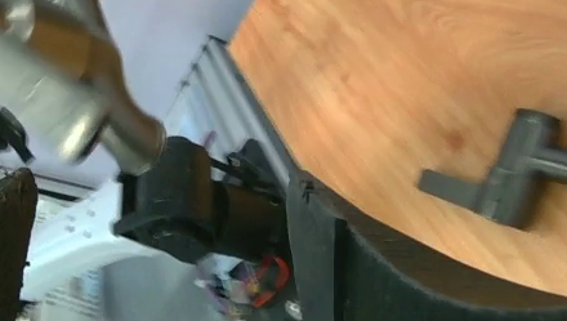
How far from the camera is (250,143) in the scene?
22.52 inches

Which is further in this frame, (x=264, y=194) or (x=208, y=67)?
(x=208, y=67)

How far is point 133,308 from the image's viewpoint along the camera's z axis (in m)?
0.711

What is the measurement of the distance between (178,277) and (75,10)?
498 mm

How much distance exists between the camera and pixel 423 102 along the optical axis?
421mm

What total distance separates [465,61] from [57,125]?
1.024 ft

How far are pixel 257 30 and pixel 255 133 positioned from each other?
0.131m

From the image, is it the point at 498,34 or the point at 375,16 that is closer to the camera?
the point at 498,34

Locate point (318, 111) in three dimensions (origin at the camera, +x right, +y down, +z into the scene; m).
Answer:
(0.030, -0.045, 0.510)

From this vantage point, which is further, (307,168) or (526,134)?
(307,168)

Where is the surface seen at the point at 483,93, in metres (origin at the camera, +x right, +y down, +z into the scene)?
(0.127, -0.045, 0.384)

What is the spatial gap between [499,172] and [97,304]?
1.958 feet

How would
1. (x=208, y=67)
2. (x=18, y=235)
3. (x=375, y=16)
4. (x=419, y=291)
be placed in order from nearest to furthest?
(x=419, y=291), (x=18, y=235), (x=375, y=16), (x=208, y=67)

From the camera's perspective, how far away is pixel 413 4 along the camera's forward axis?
450 millimetres

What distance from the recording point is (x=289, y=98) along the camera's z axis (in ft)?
1.807

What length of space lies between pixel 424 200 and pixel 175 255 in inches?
7.64

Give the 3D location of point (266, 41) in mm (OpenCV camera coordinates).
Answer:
(-20, -131, 611)

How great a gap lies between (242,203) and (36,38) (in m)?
0.317

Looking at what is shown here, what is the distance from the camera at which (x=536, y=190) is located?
32.9 centimetres

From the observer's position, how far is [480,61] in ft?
1.284

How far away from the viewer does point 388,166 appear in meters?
0.433

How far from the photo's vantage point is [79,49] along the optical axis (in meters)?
0.167

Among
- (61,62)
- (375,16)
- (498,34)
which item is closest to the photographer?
(61,62)
